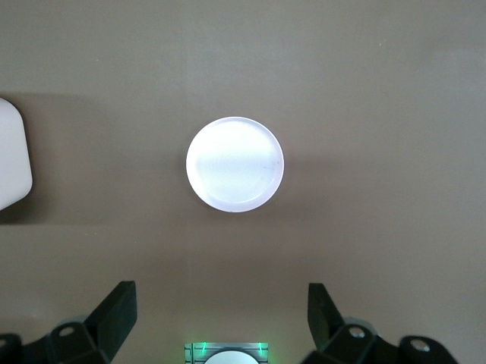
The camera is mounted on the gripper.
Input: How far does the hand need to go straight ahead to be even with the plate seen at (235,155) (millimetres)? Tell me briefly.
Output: About 415mm, forward only.
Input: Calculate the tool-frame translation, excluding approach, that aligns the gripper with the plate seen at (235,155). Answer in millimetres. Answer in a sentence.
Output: It's 3mm to the left and 66mm up in the gripper's frame.
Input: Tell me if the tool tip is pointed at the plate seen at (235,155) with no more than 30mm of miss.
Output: No.
